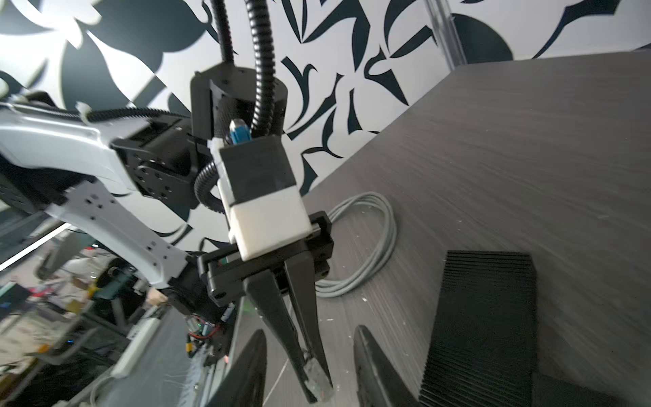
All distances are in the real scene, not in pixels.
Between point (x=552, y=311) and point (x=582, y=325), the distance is 0.016 m.
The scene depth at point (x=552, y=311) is 0.184 m.
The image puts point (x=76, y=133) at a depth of 0.260 m.
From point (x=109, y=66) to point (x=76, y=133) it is 0.435 m.
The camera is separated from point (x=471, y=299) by 0.201 m.
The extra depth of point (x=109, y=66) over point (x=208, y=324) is 0.084 m.
